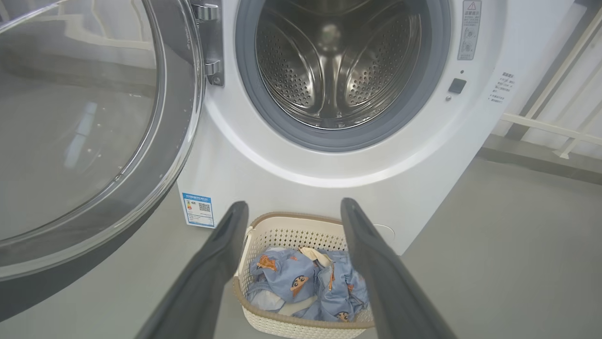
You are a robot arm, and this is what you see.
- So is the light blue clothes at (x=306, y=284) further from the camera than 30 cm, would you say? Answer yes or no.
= yes
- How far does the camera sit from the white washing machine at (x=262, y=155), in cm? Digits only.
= 48.3
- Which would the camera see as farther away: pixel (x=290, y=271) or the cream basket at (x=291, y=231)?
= cream basket at (x=291, y=231)
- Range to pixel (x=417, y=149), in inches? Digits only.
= 17.9
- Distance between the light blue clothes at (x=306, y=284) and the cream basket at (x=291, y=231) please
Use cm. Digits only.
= 11.9
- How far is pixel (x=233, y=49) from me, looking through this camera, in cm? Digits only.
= 35.6
